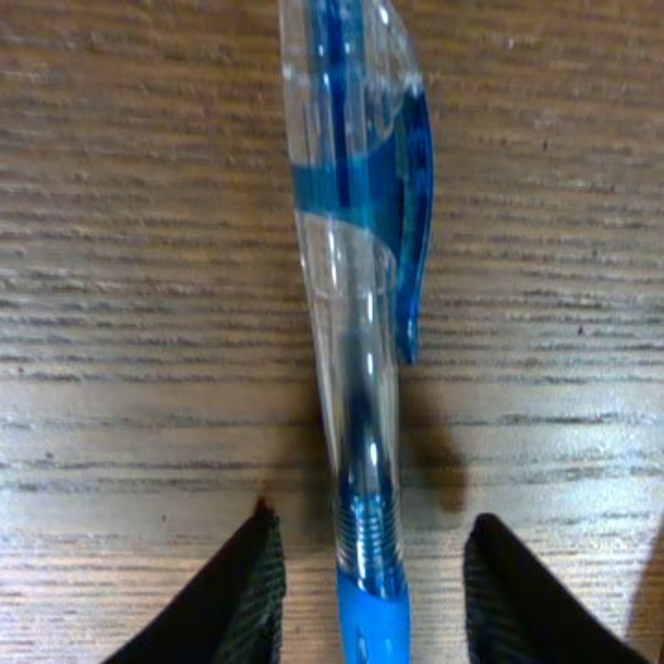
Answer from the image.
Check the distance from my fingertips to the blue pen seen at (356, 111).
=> Something like 2.6 inches.
